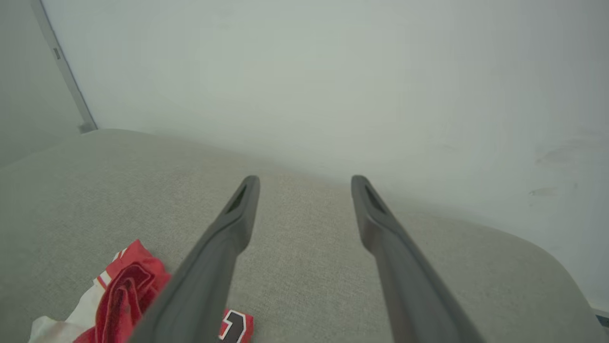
1. Nearer to camera: the point at (171, 234), or the garment seen at (123, 295)?
garment seen at (123, 295)
2. Nearer to camera: the point at (253, 196), or the point at (318, 65)?
point at (253, 196)
3. Nearer to camera: the point at (186, 59), or the point at (176, 160)?
point at (176, 160)
